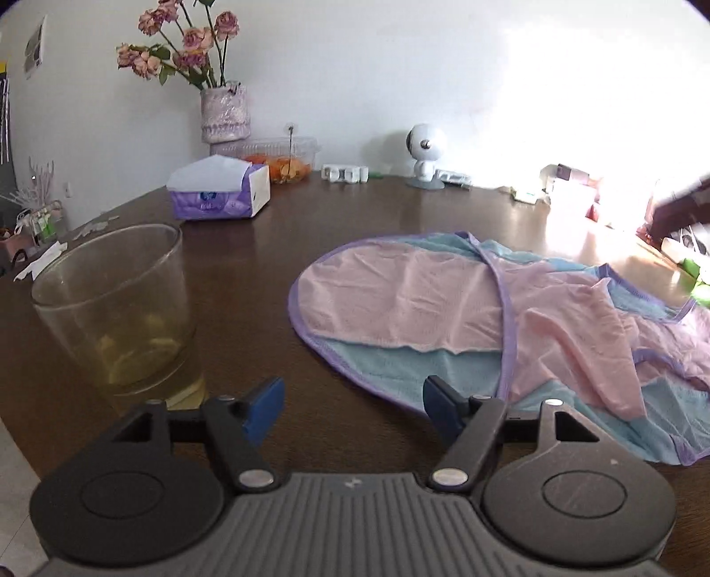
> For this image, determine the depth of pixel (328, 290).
approx. 29.5 cm
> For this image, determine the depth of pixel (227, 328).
approx. 25.7 cm
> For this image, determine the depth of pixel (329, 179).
approx. 67.3 cm
